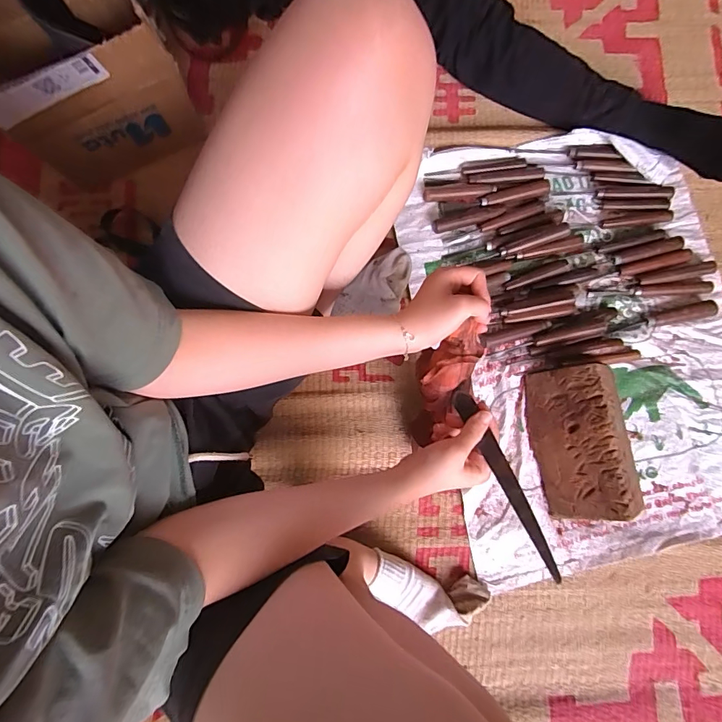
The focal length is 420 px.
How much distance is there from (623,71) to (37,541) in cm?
102.9

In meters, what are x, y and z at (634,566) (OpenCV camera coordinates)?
(0.385, 0.289, 0.594)

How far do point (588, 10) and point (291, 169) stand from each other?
0.814 meters

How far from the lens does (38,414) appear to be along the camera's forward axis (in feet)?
0.778

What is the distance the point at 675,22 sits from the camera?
2.514 feet

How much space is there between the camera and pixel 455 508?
2.007ft

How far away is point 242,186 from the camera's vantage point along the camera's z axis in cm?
32.3

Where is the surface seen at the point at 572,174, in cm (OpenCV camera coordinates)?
(35.0, -30.8, 69.7)

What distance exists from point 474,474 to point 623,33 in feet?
2.796

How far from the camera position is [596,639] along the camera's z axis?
57.7 cm

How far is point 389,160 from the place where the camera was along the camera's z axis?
326mm

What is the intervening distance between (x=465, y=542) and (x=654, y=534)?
259mm

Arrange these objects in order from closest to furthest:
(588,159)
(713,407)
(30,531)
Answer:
1. (30,531)
2. (713,407)
3. (588,159)

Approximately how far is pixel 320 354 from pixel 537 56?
0.608m

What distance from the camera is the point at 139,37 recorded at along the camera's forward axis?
0.499 metres

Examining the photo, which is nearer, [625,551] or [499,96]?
[625,551]

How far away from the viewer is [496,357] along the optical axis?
0.644 m

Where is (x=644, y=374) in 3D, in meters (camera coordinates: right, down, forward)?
(0.427, 0.020, 0.634)

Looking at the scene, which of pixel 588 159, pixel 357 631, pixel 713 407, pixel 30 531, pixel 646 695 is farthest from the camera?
pixel 588 159

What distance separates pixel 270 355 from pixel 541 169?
571 millimetres

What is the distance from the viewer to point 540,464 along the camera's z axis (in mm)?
610

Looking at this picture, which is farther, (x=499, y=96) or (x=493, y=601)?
(x=499, y=96)

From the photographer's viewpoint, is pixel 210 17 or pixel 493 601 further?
pixel 210 17
